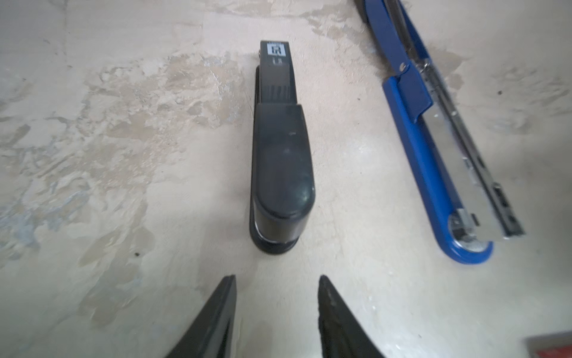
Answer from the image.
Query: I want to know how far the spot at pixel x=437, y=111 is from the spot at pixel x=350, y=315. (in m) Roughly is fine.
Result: About 0.16 m
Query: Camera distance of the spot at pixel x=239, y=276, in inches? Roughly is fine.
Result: About 5 in
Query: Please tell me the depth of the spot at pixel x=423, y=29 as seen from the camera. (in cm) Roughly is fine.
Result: About 22 cm
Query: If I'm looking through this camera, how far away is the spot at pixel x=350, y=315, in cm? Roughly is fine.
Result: About 7 cm
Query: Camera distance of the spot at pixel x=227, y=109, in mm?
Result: About 177 mm
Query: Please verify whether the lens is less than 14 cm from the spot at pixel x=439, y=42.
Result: No
